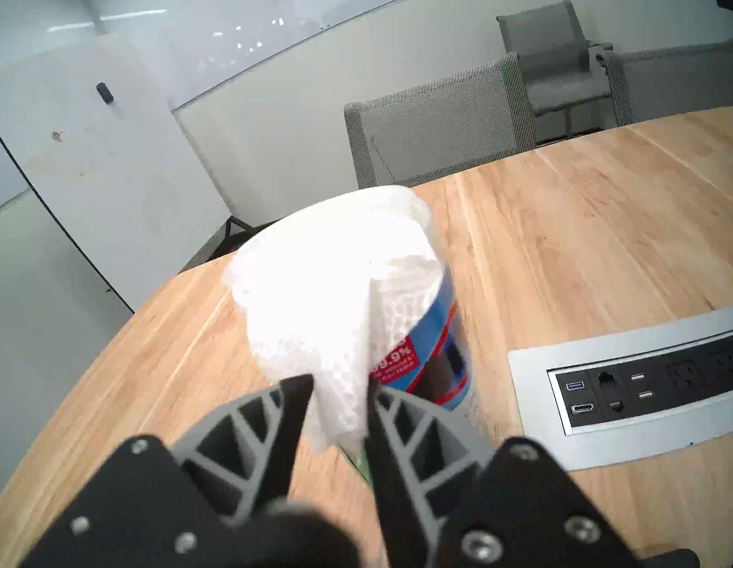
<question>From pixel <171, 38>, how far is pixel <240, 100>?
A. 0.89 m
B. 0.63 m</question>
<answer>B</answer>
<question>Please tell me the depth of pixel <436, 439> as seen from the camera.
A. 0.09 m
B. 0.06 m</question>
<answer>A</answer>
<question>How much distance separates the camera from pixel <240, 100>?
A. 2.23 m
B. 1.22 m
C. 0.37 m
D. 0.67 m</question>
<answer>A</answer>
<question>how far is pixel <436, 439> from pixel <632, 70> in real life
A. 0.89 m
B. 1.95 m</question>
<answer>A</answer>
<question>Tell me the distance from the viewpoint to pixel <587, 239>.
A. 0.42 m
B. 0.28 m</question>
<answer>A</answer>
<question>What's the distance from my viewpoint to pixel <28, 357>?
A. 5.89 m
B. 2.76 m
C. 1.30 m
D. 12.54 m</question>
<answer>C</answer>
